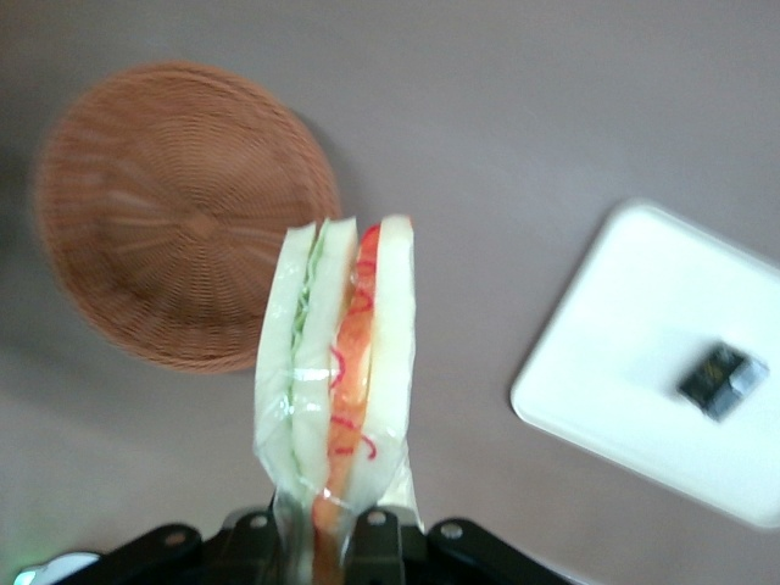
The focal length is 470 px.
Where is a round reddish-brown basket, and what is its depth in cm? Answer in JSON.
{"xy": [177, 173], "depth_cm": 47.7}
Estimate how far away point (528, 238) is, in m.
0.494
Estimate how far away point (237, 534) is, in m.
0.108
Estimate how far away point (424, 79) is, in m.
0.461
